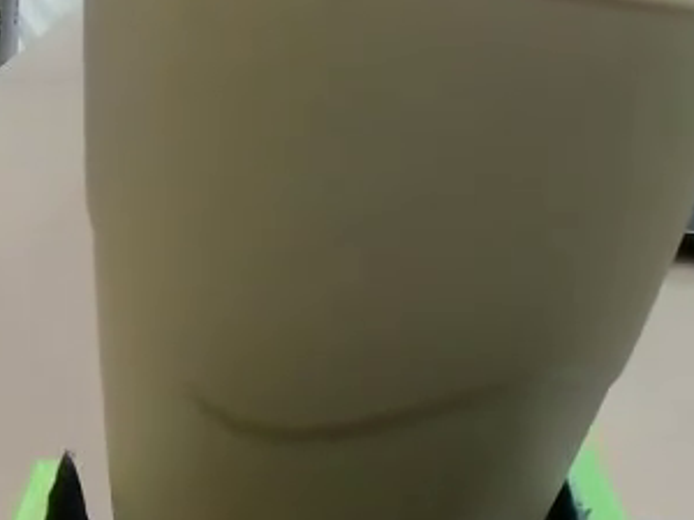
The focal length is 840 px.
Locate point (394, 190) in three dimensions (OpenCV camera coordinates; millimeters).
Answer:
(4, -5, 67)

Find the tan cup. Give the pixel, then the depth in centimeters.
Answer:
(373,313), 7.3 centimeters

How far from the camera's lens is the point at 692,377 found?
32.2 centimetres

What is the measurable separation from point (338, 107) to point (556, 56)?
0.017 m

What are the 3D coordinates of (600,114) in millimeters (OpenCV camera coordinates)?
(21, -12, 66)

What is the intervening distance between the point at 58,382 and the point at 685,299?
0.290 m

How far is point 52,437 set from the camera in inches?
9.34

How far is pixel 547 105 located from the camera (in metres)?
0.064

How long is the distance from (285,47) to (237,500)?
1.93 inches

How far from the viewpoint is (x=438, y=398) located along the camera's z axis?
0.078 m

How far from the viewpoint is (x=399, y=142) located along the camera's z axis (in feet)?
0.213

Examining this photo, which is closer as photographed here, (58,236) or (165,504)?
(165,504)

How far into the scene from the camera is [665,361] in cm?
33.2

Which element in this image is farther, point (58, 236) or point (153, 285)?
point (58, 236)

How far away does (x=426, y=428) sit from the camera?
80 millimetres

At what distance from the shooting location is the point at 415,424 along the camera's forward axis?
0.080 m

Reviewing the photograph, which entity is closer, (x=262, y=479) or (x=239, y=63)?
(x=239, y=63)

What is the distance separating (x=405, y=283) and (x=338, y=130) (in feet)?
0.048
